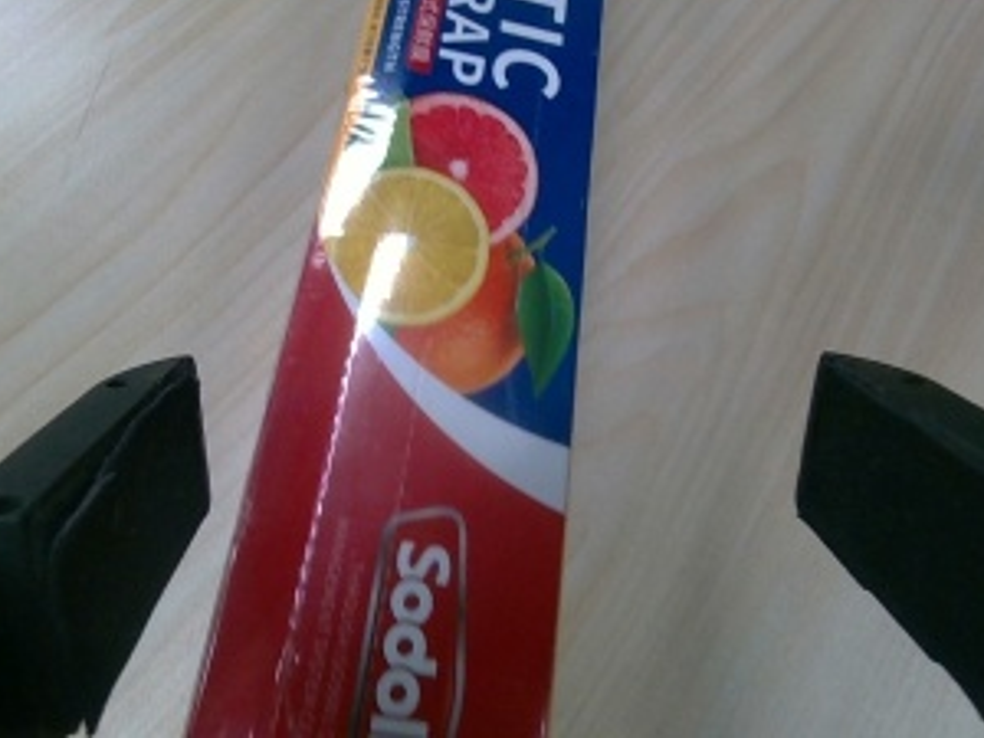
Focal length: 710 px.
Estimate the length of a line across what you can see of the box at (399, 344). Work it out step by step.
Real size ≈ 5.0 cm
Edge pixels: (289, 335), (577, 359)
Size in the image = √((577 − 289)² + (359 − 335)²) = 289 px
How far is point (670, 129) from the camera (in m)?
0.202
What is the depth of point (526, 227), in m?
0.131
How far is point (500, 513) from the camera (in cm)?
11.3
